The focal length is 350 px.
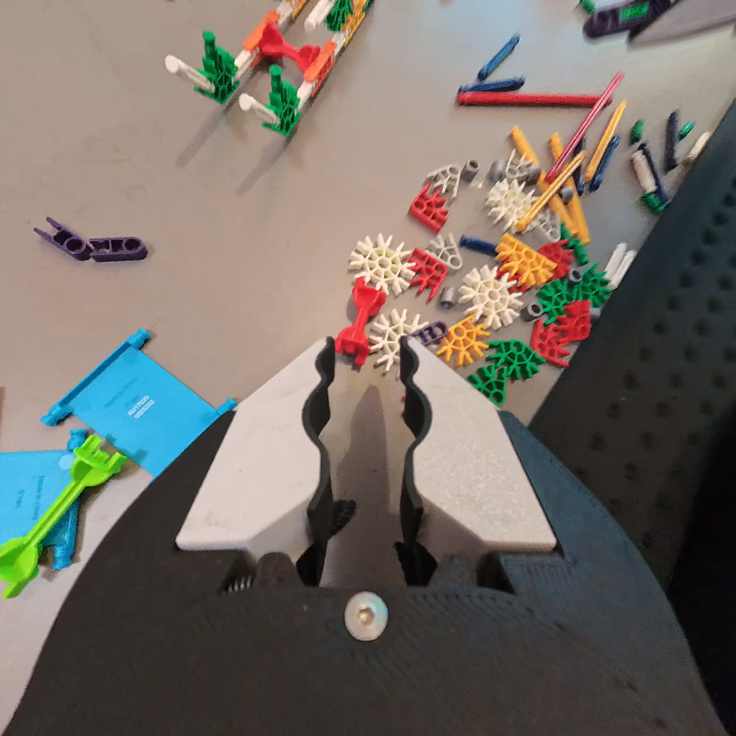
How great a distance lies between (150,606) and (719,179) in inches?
15.19

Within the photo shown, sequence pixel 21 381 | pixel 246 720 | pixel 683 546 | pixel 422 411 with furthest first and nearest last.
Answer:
pixel 683 546 → pixel 21 381 → pixel 422 411 → pixel 246 720

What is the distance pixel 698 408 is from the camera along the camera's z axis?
0.645 feet

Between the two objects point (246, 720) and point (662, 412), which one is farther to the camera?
point (662, 412)

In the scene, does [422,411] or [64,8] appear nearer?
[422,411]

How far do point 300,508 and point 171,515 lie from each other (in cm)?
2.5

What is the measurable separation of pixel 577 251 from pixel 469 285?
8.8 centimetres

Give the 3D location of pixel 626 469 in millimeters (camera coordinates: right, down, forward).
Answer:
(135, 53, 179)

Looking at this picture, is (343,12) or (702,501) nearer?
(702,501)

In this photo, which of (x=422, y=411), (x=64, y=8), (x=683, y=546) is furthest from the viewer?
(x=64, y=8)

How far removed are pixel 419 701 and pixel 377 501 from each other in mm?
133

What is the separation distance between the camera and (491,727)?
0.127 ft

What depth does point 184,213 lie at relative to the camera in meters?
0.188

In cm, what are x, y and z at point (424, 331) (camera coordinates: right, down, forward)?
(3.0, -1.9, 18.7)

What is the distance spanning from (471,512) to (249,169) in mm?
215

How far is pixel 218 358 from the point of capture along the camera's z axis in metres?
0.173

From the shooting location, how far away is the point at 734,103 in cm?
29.8

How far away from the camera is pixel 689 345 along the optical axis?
20.7 cm

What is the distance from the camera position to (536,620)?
0.156 ft

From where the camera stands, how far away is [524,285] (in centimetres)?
21.2

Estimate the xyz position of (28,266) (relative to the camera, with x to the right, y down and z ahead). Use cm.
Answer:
(-16.2, -4.8, 16.6)

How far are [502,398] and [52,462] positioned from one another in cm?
21.5

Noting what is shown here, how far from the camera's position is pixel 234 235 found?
19.0 cm
